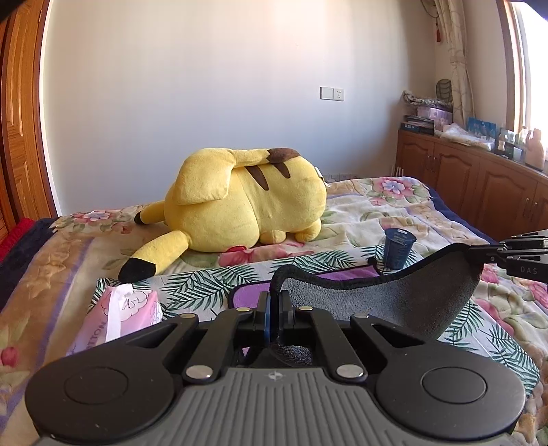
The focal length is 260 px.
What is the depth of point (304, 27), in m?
1.18
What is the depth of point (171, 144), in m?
1.34
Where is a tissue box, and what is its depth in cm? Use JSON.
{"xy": [442, 118], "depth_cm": 133.3}
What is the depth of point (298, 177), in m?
0.57
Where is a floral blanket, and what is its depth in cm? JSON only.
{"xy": [90, 243], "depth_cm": 52.8}
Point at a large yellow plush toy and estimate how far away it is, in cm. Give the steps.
Position in the image: (227, 199)
Edge pixels: (202, 149), (226, 251)
Apparent span = √((226 - 202)² + (251 - 149)²) = 105 px
Actual span ≈ 22.7 cm
Distance = focal length · actual span / apparent span = 260 · 22.7 / 105 = 56.2 cm
